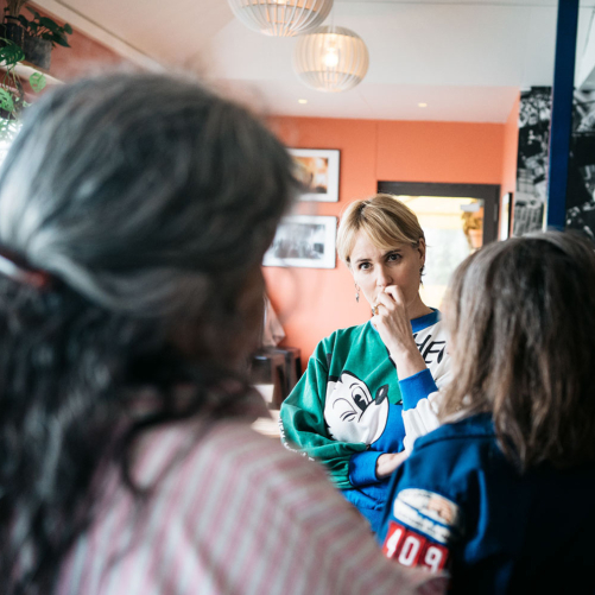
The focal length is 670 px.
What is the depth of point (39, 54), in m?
3.410
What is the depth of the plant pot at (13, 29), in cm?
327.0
